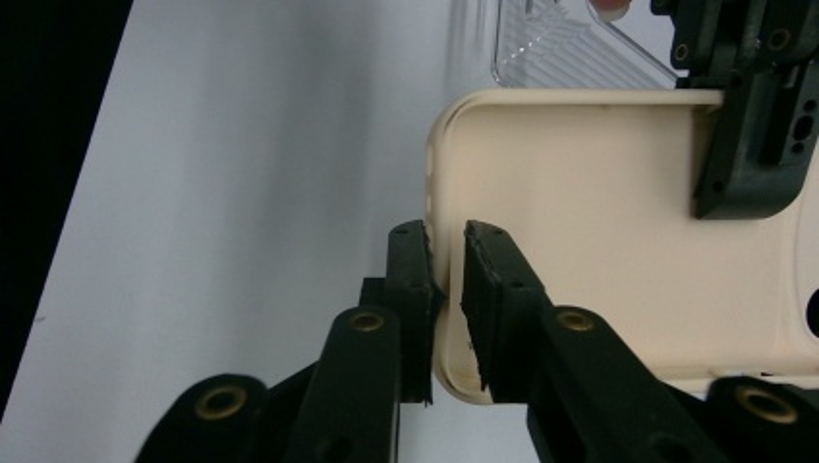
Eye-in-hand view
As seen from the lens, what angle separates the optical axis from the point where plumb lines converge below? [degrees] 33
